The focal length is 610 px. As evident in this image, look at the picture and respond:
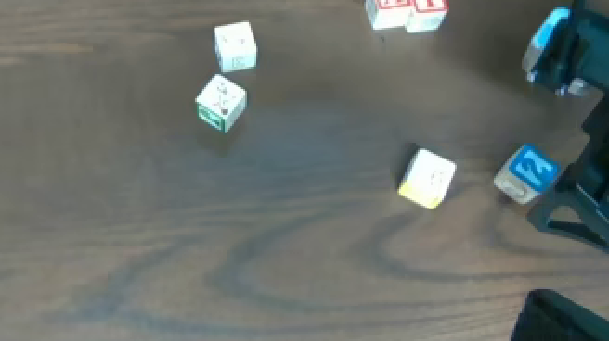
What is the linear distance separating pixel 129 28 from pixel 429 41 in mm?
270

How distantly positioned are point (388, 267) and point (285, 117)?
0.144 m

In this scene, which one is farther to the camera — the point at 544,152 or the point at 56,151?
the point at 544,152

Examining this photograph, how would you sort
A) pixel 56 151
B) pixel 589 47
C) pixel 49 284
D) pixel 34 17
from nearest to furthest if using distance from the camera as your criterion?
pixel 589 47, pixel 49 284, pixel 56 151, pixel 34 17

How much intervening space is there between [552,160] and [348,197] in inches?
6.15

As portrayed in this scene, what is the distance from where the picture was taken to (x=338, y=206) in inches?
19.12

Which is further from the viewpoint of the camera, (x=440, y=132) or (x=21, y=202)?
(x=440, y=132)

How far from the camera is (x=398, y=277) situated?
0.473 meters

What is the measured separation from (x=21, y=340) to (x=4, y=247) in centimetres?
7.0

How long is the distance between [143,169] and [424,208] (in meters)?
0.224

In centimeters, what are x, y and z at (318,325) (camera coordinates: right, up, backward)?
(0.8, -11.0, -45.2)

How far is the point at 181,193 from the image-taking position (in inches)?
18.61

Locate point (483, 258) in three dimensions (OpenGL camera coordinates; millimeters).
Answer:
(133, -65, -486)

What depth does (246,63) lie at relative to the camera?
1.662 feet

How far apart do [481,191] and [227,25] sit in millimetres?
257

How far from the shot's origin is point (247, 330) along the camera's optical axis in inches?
17.51

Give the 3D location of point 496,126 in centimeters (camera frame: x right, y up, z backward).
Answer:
(15.9, 3.8, -52.8)

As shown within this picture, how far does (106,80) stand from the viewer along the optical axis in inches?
19.60

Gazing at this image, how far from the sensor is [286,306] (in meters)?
0.454

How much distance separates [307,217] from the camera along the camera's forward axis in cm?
47.9

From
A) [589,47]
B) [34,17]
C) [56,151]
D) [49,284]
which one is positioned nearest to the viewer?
[589,47]

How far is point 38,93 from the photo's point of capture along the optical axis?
0.486 meters

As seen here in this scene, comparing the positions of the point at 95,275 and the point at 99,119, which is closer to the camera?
the point at 95,275
